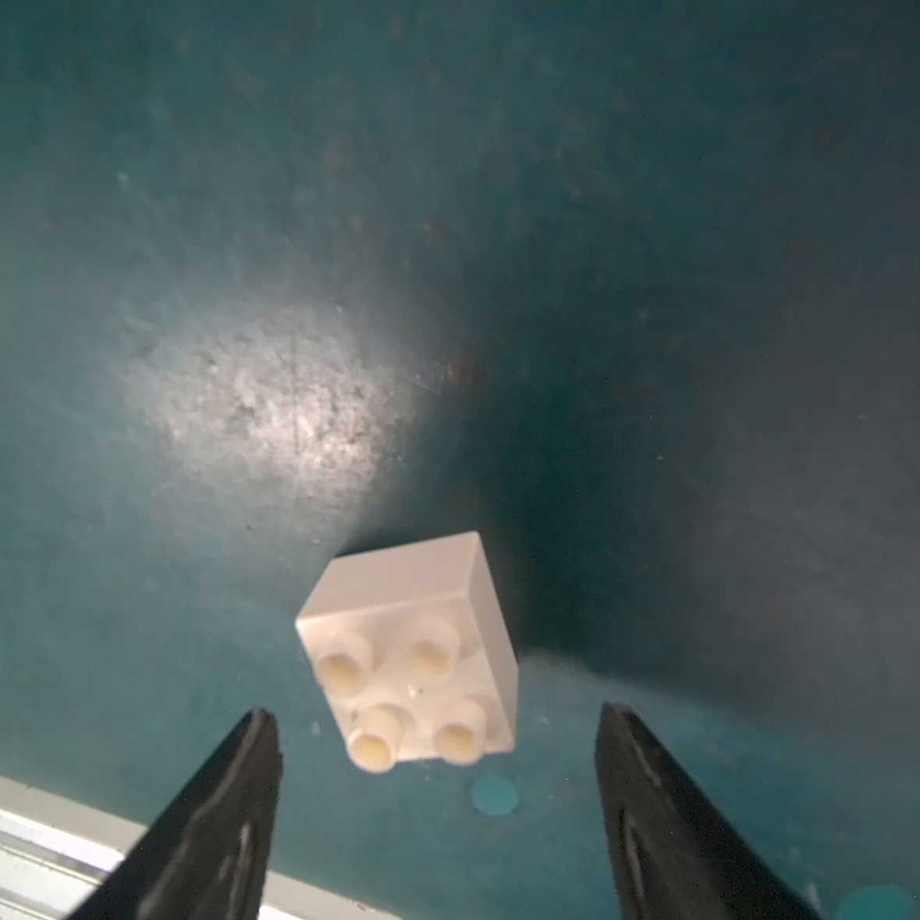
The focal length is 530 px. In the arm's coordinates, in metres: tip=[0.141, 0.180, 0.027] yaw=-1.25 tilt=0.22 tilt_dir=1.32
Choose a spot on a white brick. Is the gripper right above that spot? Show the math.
White brick: pixel (413, 648)
Going straight down, the gripper lands at: (420, 745)
Offset right in the picture ≈ -0.001 m
Offset up in the picture ≈ 0.020 m
Picture right, in the arm's axes = (cos(yaw), sin(yaw)) = (cos(-1.25), sin(-1.25)) = (0.315, -0.949)
Picture up, in the arm's axes = (-sin(yaw), cos(yaw)) = (0.949, 0.315)
Move = offset right × picture right + offset up × picture up = -0.001 × (0.315, -0.949) + 0.020 × (0.949, 0.315) = (0.019, 0.007) m
New position = tip + move = (0.141, 0.180) + (0.019, 0.007) = (0.160, 0.187) m
Distance to move = √(0.019² + 0.007²) = 0.02025 m
Lined up (within 0.02 m)? 0.02025 ≥ 0.02, so no
